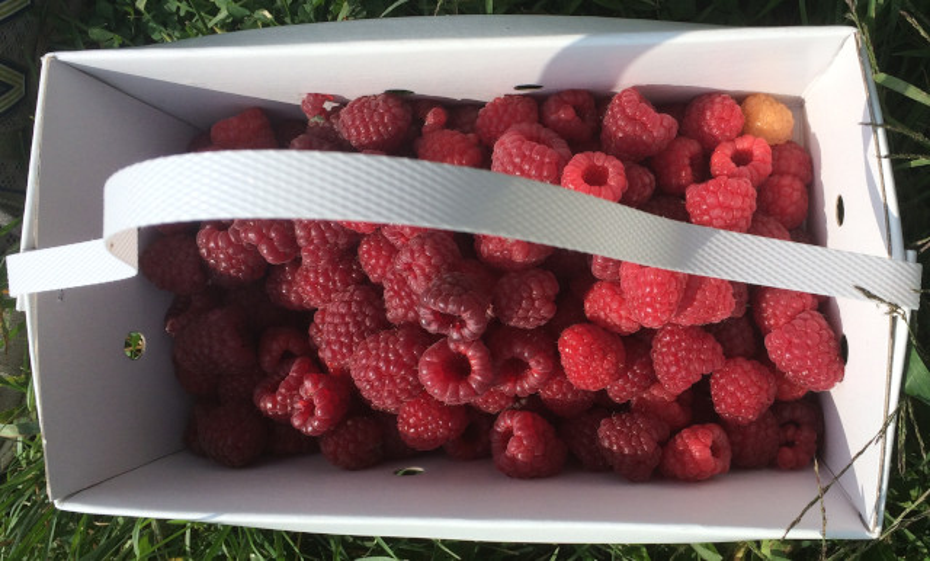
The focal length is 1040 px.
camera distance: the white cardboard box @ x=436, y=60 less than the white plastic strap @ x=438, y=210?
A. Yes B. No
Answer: B
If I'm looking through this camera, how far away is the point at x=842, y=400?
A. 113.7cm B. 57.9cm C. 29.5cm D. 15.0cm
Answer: C
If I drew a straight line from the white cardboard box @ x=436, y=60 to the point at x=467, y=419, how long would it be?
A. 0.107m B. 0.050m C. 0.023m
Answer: A
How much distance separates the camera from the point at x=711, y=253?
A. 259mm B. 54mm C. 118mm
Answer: A
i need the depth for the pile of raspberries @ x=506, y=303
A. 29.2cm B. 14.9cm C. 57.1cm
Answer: A
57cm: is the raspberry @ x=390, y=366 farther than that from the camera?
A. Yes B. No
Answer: B
